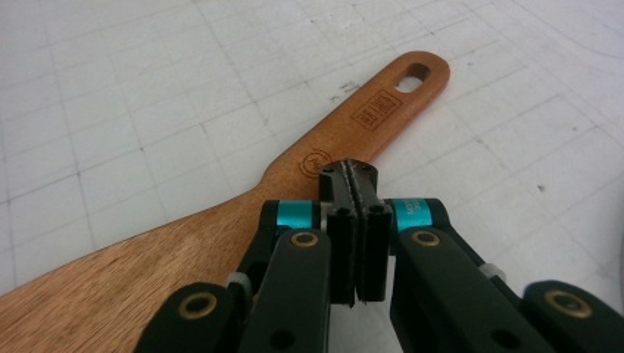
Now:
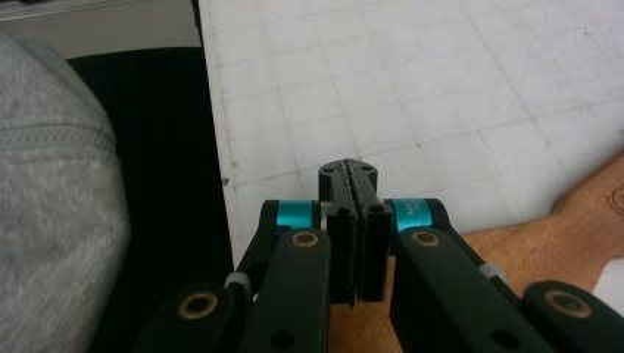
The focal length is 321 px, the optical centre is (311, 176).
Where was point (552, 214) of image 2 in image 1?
[258, 184]
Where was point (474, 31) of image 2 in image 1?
[212, 34]
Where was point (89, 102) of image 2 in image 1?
out of view
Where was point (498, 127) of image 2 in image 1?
[221, 116]
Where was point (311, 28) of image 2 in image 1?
[49, 57]
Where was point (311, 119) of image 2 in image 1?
[34, 146]
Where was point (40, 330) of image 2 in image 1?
out of view
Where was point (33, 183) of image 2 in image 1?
out of view
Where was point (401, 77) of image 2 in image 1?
[134, 88]
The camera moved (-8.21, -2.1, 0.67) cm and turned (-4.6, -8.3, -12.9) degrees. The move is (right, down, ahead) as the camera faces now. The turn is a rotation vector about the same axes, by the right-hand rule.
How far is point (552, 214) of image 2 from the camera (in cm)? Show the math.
Same point in image 1: (258, 184)
Lens distortion: small
With the camera's turn undone = (258, 184) rotated by (4.6, 8.3, 12.9) degrees = (307, 152)
Shift in x = 307 - 552 = -245 px
Pixels from centre = 307 - 311 = -4 px
Depth = (focal length · move right - pixels from centre · move ahead) / shift = (321 · (-8.21) - (-4) · 0.67) / (-245) = (-2635.41 - (-2.68)) / (-245) = -2632.73 / (-245) = 10.7 cm
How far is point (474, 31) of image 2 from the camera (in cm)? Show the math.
Same point in image 1: (212, 34)
Lens distortion: small
With the camera's turn undone = (212, 34) rotated by (4.6, 8.3, 12.9) degrees = (295, -7)
Shift in x = 295 - 474 = -179 px
Pixels from centre = 295 - 311 = -16 px
Depth = (focal length · move right - pixels from centre · move ahead) / shift = (321 · (-8.21) - (-16) · 0.67) / (-179) = (-2635.41 - (-10.72)) / (-179) = -2624.69 / (-179) = 14.7 cm
